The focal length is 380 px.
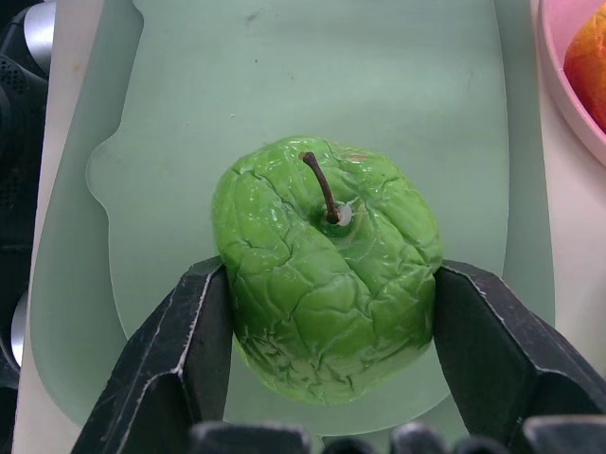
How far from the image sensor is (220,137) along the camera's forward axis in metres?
0.159

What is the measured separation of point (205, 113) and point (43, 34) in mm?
242

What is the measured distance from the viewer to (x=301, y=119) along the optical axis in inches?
6.43

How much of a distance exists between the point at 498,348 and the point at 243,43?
0.163 metres

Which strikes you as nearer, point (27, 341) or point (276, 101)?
point (27, 341)

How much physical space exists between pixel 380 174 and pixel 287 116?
86 mm

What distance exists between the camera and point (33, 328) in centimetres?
13.5

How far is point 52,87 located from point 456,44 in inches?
7.44

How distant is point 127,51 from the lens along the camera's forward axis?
0.562 feet

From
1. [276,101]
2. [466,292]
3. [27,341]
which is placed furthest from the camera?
[276,101]

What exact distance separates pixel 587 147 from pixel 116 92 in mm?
204

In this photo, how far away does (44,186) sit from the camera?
0.151 metres

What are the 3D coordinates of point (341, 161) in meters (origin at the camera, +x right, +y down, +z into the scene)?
(0.010, -0.016, 0.091)

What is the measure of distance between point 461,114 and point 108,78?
159 millimetres

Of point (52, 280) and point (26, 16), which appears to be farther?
point (26, 16)

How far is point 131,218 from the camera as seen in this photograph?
0.484 feet

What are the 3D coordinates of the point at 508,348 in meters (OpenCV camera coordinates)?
(0.035, 0.021, 0.062)

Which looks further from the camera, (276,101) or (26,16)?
(26,16)

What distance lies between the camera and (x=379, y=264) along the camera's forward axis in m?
0.079

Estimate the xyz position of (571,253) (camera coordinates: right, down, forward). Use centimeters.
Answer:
(11.2, 1.1, 15.2)

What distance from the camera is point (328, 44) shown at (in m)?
0.174

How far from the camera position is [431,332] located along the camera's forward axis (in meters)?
0.088

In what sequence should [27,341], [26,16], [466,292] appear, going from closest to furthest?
[466,292] → [27,341] → [26,16]
